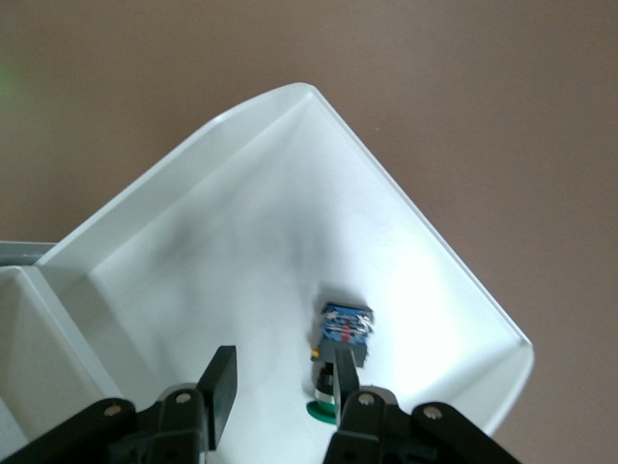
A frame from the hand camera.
* **the surface at (525, 27) depth from viewpoint:** 35.1 cm.
* **3D dist the surface at (179, 73) to the surface at (389, 18):** 21.8 cm.
* **Euclidean the surface at (489, 118)–the surface at (216, 112):** 26.3 cm.
* **the surface at (489, 118) distance from viewpoint:** 35.0 cm.
* **the surface at (389, 18) distance from viewpoint:** 36.5 cm.
* **camera proximity the surface at (216, 112) vs the surface at (225, 317):** The surface at (225, 317).
